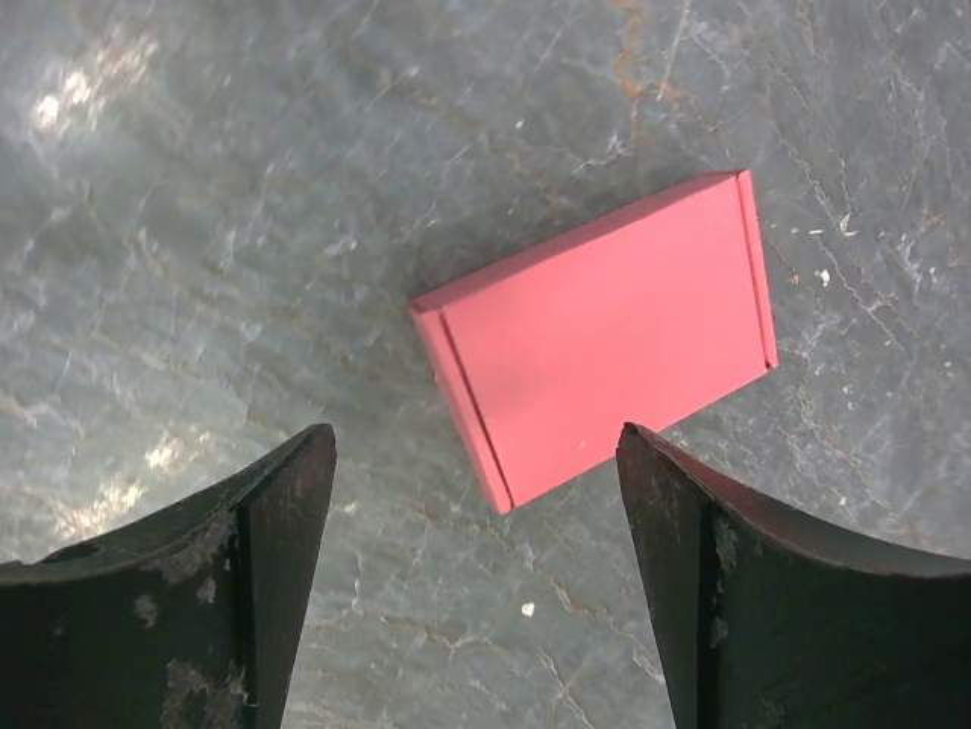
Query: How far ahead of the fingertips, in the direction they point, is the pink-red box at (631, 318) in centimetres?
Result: around 6.3cm
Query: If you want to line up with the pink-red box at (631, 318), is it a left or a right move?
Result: right
